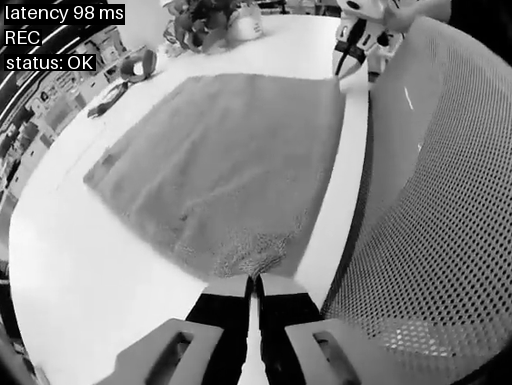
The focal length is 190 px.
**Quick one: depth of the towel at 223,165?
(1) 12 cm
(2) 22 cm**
2

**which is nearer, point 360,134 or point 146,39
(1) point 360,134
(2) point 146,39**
1

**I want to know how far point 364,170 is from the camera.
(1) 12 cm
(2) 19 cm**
2

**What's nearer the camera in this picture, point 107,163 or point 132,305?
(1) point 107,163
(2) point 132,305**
2

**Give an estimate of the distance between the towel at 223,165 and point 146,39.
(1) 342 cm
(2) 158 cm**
1

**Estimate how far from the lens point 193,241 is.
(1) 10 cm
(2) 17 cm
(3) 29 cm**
2

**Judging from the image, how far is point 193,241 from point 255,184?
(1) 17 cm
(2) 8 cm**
2

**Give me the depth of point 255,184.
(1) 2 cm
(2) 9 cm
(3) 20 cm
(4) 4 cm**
3

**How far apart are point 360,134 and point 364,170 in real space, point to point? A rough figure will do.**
6 cm.

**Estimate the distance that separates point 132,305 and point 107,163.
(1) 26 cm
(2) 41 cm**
1

